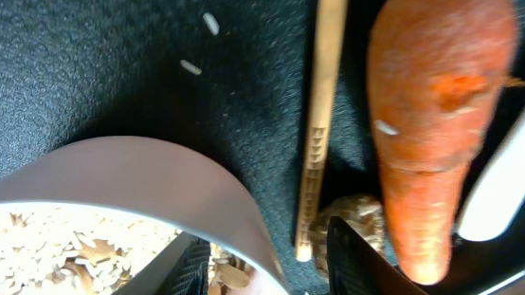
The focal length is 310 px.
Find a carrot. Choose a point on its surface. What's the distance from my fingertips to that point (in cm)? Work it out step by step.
Where the fingertips would meet: at (267, 234), depth ≈ 9.5 cm
Carrot: at (445, 30), depth ≈ 7.0 cm
Forward = object depth - fingertip depth = 7.0 - 9.5 = -2.5 cm
Right of the fingertips ≈ 4.1 cm
Down from the fingertips ≈ -5.5 cm
Total distance = sqrt(forward^2 + right^2 + down^2) = sqrt((-2.5)^2 + 4.1^2 + (-5.5)^2) = 7.3 cm
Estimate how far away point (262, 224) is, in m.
0.11
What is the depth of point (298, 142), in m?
0.12
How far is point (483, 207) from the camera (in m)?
0.13
